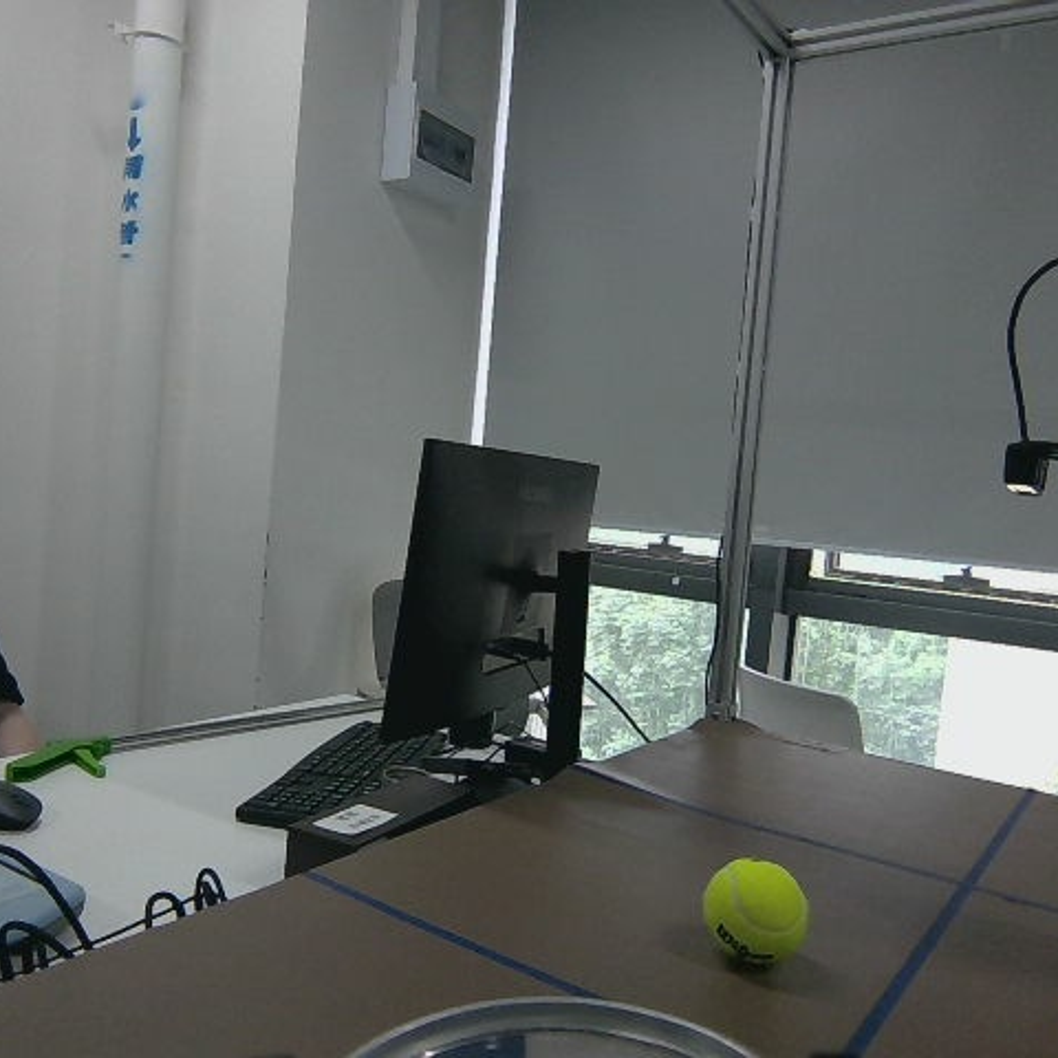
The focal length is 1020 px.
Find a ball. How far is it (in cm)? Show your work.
Position in the image: (754, 902)
Opposite edges: (756, 860), (756, 964)
Apparent size = 964 - 860 = 104 px
Real size ~ 6.6 cm
Distance from the camera = focal length * real size / apparent size = 1020 * 6.6 / 104 = 64.7 cm
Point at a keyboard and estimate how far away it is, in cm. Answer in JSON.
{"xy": [342, 770], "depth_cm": 134.2}
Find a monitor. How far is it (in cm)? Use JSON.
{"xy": [490, 627], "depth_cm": 121.2}
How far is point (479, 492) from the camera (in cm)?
113.1
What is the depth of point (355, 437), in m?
2.631
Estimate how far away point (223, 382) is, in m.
2.478
